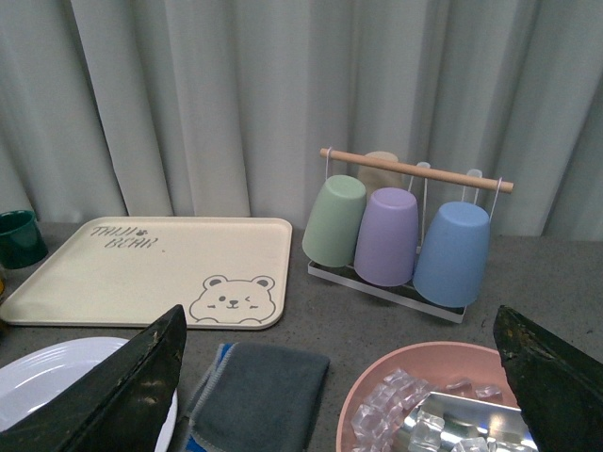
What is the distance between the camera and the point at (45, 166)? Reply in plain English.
Measured from the camera, the point at (45, 166) is 66.7 centimeters away.

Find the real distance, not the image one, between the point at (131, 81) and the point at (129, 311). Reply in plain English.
A straight line from the point at (131, 81) to the point at (129, 311) would be 33.7 centimeters long.

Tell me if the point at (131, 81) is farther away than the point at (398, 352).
yes

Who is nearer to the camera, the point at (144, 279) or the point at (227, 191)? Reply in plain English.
Comparing the point at (144, 279) with the point at (227, 191), the nearer to the camera is the point at (144, 279).

